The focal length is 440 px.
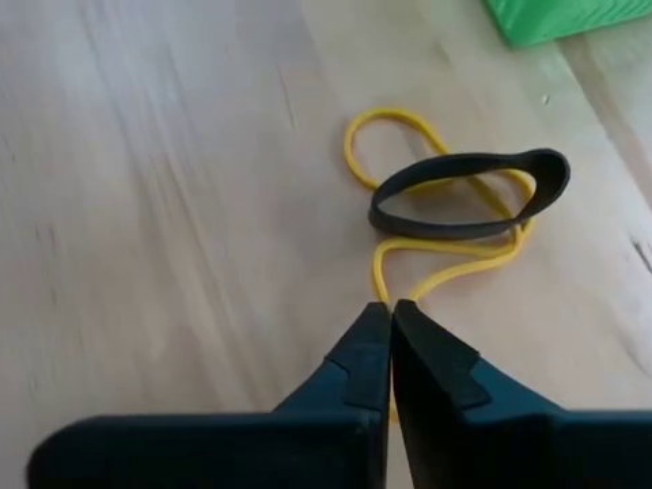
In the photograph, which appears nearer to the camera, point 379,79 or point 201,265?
point 201,265

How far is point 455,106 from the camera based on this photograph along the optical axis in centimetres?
14.9

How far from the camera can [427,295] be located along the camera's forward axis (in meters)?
0.13

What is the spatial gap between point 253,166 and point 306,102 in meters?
0.03

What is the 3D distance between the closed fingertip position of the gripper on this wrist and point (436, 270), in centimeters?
3.1

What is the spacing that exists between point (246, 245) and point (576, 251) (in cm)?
10.4

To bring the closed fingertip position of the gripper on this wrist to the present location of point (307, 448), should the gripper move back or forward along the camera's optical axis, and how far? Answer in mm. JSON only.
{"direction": "back", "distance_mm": 73}

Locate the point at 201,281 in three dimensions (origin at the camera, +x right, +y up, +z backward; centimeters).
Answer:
(-3.5, -1.1, -12.7)

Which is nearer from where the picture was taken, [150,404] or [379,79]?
[150,404]

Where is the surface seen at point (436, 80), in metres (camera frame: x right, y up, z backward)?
(0.039, 0.057, -0.152)

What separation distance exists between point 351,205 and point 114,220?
69mm

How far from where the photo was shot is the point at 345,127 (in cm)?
14.4

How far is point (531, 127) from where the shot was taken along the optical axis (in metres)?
0.15

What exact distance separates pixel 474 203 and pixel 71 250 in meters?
0.12

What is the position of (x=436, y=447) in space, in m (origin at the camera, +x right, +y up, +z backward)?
(0.017, -0.031, -0.066)

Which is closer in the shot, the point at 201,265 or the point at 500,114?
the point at 201,265

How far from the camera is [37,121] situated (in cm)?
13.7

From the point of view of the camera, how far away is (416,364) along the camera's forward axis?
0.246 feet

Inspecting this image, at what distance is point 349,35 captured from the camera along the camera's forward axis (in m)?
0.15

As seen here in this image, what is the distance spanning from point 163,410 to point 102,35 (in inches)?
4.69

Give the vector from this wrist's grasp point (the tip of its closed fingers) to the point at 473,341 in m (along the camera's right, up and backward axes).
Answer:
(0.026, -0.010, -0.019)

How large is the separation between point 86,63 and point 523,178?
0.15 metres

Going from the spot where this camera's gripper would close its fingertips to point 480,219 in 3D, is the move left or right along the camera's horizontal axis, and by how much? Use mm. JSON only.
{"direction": "right", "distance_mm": 32}

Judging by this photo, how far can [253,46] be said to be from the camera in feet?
0.49

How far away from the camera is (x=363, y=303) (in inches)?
5.05
